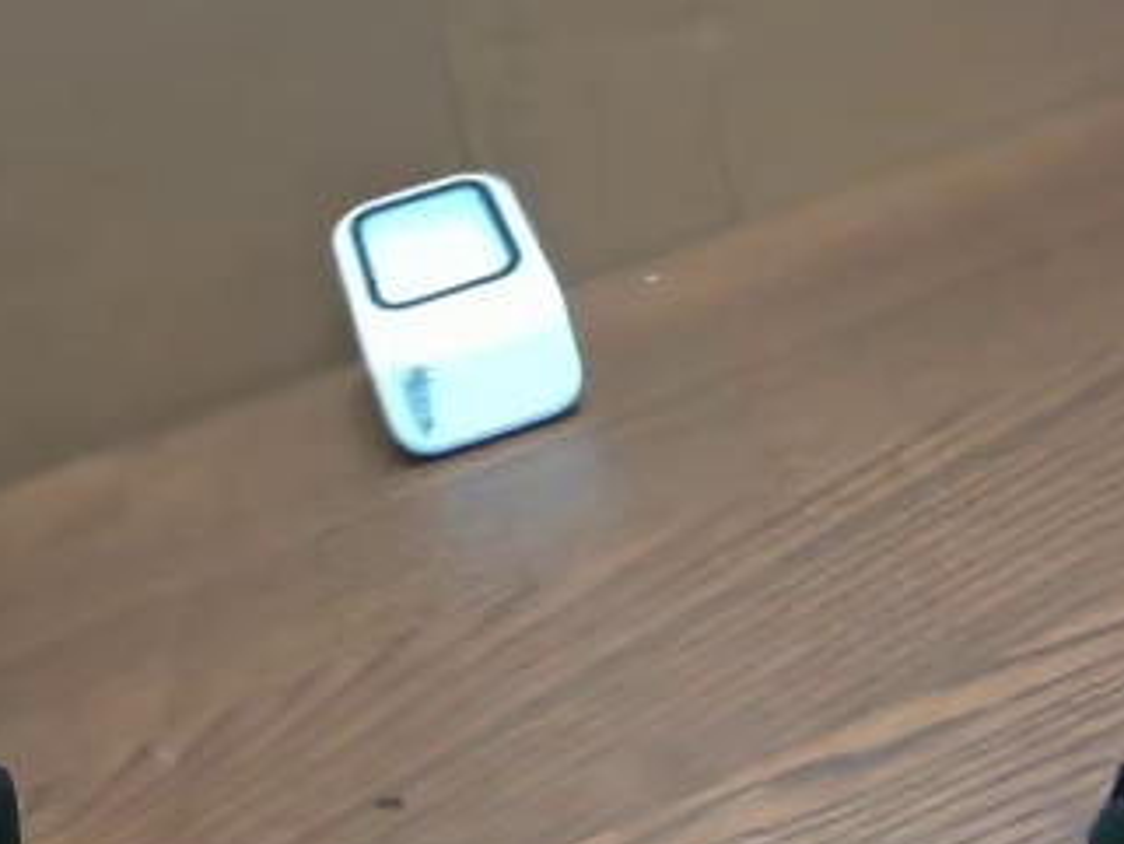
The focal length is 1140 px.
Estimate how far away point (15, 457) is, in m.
0.62
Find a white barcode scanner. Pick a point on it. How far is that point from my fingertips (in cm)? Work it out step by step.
Where the fingertips would meet: at (531, 809), depth ≈ 9.5 cm
White barcode scanner: at (456, 302), depth ≈ 50.0 cm
Forward = object depth - fingertip depth = 50.0 - 9.5 = 40.5 cm
Right of the fingertips ≈ -3.7 cm
Down from the fingertips ≈ -7.9 cm
Distance = √(forward² + right² + down²) = √(40.5² + (-3.7)² + (-7.9)²) = 41.4 cm
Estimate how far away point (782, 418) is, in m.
0.48
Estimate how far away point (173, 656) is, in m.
0.43
